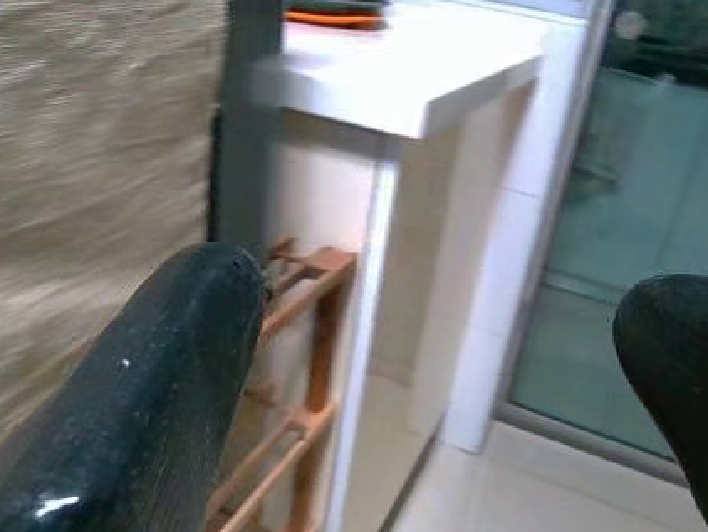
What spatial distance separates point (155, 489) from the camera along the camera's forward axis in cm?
6.5

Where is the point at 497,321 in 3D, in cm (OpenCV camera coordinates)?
(22.9, 8.9, 106.5)

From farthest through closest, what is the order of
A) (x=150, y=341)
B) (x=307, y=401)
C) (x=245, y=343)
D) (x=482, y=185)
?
(x=482, y=185) > (x=307, y=401) > (x=245, y=343) > (x=150, y=341)

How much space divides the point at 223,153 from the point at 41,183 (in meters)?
0.138

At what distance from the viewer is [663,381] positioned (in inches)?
3.46

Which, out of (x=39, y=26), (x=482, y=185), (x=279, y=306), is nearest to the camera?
(x=39, y=26)

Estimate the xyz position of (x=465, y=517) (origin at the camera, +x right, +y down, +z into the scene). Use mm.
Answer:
(179, 402, 1077)

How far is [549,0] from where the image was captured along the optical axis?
930mm

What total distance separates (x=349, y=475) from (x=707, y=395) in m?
0.721

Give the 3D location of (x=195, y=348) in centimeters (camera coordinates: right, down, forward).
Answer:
(-1.7, 0.9, 7.5)

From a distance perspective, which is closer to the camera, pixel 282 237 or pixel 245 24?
pixel 245 24

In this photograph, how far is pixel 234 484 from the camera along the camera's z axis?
0.598 meters

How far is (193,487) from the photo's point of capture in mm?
77

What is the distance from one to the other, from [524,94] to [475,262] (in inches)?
10.19

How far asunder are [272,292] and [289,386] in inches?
6.36

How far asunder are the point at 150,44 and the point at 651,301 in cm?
29.2

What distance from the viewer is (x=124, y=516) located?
0.060m

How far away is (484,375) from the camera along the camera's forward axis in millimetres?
1096

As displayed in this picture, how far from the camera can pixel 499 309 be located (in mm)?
1058

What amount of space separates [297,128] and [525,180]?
0.496 m

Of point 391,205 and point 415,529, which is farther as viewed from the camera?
point 415,529

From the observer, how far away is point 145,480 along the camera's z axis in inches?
2.45

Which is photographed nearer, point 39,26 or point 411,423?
point 39,26
